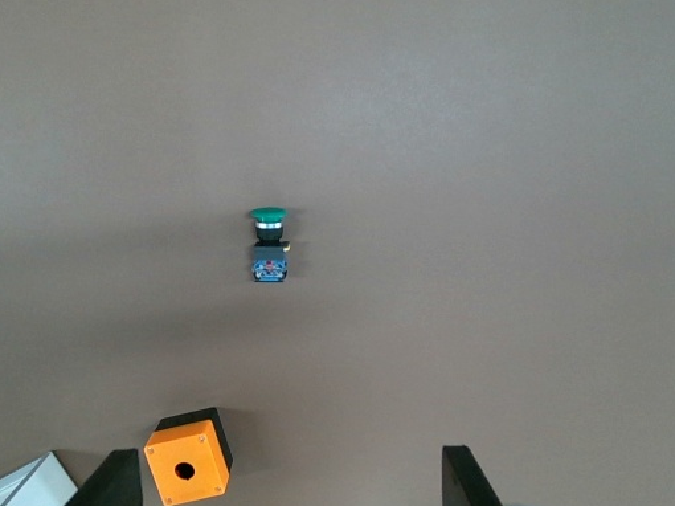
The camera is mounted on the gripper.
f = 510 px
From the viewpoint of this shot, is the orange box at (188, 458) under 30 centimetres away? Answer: no
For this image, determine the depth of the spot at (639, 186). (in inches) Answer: 22.8 inches
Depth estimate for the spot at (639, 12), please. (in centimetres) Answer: 54.2 centimetres
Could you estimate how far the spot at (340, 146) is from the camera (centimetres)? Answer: 55.7 centimetres
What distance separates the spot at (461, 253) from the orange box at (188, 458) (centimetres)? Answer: 38.1 centimetres
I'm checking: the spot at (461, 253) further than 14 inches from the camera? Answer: yes
